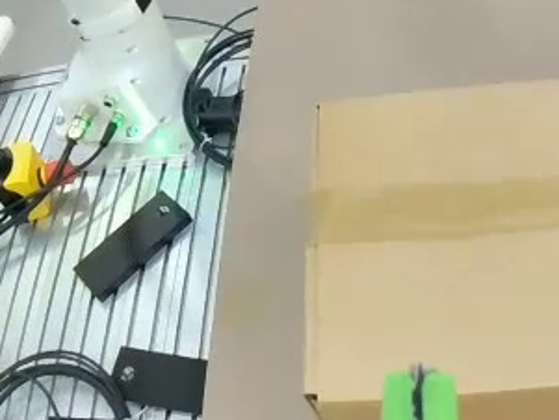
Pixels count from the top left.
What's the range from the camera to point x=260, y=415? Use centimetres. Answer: Close to 49.3 cm.
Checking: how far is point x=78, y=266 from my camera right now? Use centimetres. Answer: 78.5 cm or so.
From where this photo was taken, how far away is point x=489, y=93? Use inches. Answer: Point x=489, y=93 sits about 19.6 in away.
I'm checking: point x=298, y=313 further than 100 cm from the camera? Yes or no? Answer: No
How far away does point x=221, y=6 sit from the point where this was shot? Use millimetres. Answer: Looks like 2273 mm.
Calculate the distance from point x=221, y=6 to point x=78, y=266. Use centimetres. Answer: It's about 168.2 cm.
